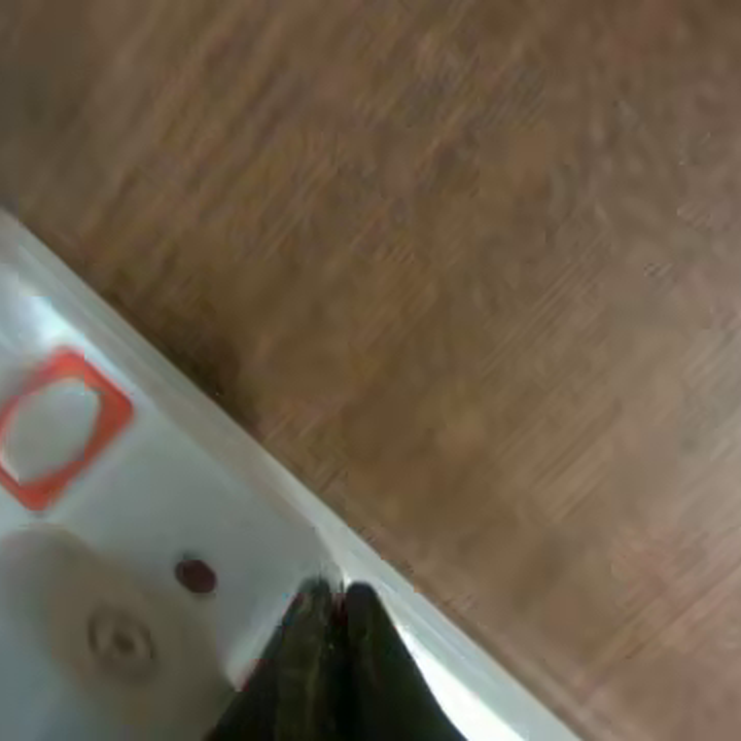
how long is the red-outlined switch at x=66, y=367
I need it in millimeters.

23 millimeters.

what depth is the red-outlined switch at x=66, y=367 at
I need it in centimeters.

10 centimeters.

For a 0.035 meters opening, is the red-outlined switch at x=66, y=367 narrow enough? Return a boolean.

True

